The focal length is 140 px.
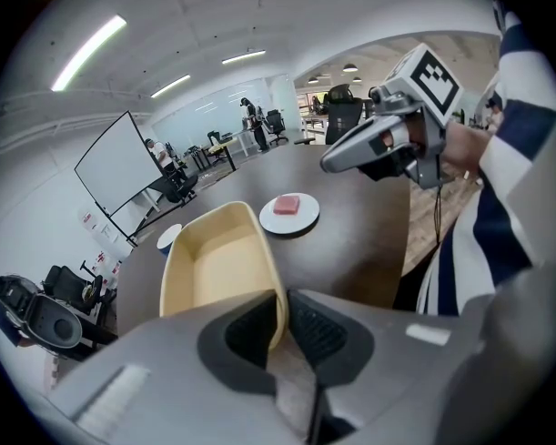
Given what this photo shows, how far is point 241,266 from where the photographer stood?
15.8 centimetres

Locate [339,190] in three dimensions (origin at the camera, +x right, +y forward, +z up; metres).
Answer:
(0.188, 0.391, 0.097)

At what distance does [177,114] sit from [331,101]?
213.53 inches

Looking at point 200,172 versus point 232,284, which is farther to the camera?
point 200,172

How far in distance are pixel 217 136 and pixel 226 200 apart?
16.814 feet

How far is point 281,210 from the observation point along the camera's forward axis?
1.169 feet

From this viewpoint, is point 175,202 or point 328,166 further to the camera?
point 175,202

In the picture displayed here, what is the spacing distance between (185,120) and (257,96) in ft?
9.082

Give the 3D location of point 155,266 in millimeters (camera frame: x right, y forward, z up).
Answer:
(-416, 363, -149)

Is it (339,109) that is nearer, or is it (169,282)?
(169,282)

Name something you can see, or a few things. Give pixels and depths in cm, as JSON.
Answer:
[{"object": "container", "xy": [216, 262], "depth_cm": 16.7}]

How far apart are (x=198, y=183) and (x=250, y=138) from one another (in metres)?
2.629

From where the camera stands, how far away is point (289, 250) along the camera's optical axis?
0.288 meters

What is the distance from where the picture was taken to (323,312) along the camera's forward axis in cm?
6.7

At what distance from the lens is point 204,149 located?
4.361m

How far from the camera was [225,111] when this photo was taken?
154.89 inches

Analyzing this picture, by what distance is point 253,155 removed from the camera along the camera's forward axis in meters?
4.044

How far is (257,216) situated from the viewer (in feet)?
1.327
